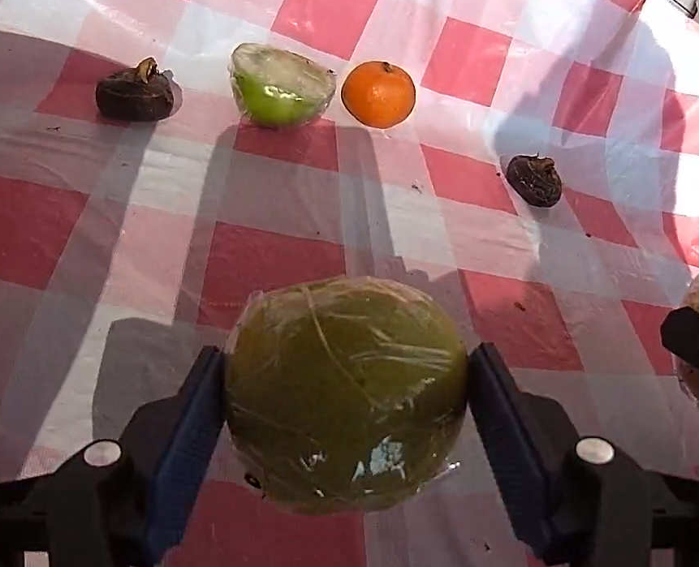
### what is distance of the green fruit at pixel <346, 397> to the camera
96 mm

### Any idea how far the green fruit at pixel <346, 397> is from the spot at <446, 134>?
273 mm

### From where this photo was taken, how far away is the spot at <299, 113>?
250 mm

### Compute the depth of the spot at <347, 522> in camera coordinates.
138 mm

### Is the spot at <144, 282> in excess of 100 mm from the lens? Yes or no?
yes

